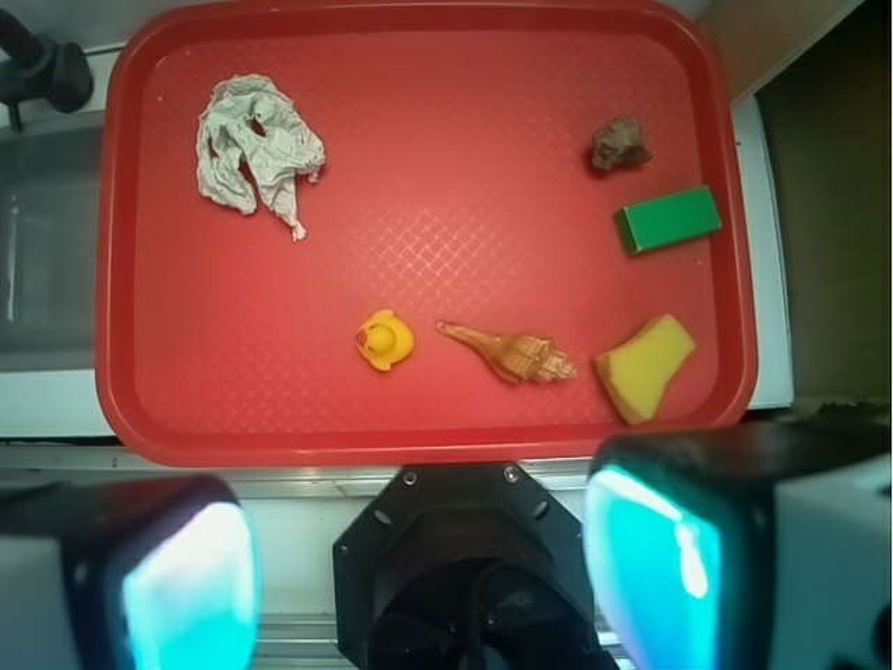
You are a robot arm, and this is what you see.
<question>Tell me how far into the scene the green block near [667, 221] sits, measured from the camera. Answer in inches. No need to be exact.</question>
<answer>11 in</answer>
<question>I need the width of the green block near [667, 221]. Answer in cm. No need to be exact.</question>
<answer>3 cm</answer>
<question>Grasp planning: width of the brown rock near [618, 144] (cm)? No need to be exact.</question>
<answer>3 cm</answer>
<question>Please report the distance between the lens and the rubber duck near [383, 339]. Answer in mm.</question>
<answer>276 mm</answer>
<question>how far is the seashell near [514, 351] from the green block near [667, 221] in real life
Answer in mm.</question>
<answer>130 mm</answer>
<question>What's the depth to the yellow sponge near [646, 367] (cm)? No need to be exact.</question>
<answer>27 cm</answer>
